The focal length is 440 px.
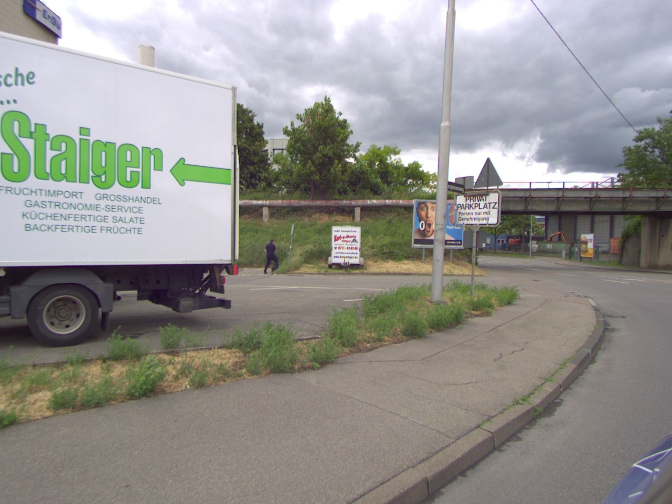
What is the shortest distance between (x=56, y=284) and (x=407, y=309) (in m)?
5.52

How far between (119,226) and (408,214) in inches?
1148

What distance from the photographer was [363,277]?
19288 millimetres

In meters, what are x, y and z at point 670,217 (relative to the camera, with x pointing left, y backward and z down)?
(-27.03, -37.98, -2.69)

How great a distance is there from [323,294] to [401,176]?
32.4 m

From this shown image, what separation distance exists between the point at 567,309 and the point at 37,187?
11068 millimetres

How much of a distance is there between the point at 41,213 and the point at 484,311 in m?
8.26

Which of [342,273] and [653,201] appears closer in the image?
[342,273]

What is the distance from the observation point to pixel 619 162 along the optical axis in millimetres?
44436

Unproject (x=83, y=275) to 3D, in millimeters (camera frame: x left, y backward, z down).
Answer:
(3205, -5275, 291)

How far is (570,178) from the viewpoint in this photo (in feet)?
116

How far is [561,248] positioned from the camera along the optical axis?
244ft

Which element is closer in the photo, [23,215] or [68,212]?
[23,215]

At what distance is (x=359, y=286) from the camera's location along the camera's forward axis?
1429cm

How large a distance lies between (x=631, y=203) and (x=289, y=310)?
121 ft

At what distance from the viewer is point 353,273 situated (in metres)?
21.8

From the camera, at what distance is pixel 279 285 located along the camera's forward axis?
1416 centimetres

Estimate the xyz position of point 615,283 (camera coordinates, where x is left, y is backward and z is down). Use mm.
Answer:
(-12474, -20778, 1347)

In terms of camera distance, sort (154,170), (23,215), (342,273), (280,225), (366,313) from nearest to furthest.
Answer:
(23,215) < (154,170) < (366,313) < (342,273) < (280,225)

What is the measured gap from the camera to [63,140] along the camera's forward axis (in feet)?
16.5

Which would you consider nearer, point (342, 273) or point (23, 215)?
point (23, 215)

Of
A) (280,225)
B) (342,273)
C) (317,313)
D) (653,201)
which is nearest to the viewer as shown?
(317,313)

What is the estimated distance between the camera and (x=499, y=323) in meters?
8.36
